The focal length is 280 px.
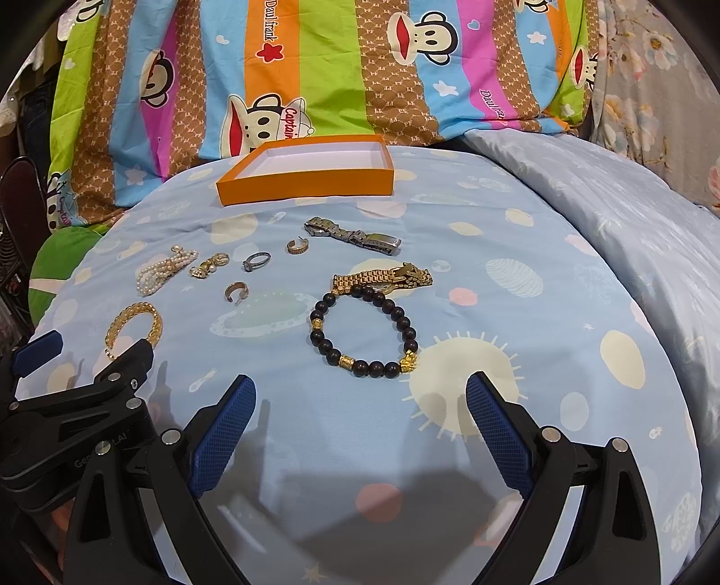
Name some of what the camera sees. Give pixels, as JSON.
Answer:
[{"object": "black bead bracelet", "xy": [363, 332]}, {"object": "gold watch band", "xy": [383, 280]}]

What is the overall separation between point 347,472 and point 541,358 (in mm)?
129

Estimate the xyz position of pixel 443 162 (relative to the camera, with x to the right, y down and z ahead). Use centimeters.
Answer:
(13.4, -23.1, 40.3)

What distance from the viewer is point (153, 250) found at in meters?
0.24

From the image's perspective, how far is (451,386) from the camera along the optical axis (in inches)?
5.39

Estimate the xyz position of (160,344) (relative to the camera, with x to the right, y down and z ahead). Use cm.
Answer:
(-14.2, 2.9, 15.8)

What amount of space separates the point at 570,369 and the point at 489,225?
0.17m

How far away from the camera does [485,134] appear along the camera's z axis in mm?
458

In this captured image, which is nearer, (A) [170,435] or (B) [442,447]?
(A) [170,435]

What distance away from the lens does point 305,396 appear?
135mm

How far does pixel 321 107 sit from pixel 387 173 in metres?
0.40

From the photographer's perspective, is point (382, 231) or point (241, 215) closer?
point (382, 231)

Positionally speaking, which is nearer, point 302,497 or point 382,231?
point 302,497

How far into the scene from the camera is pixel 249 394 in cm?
10.6

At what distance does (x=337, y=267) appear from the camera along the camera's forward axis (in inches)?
8.18

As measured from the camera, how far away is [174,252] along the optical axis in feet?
0.78

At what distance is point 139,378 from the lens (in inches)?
4.15

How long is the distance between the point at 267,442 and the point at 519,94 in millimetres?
928
